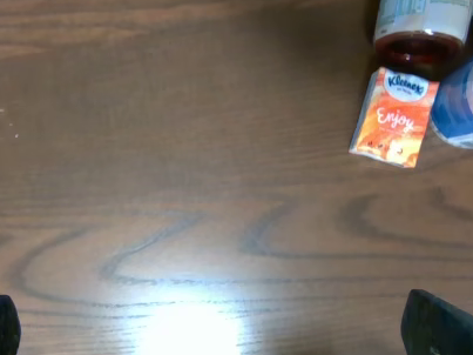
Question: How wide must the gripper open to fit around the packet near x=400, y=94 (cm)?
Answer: about 5.4 cm

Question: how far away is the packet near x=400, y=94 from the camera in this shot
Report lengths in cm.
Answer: about 31.0 cm

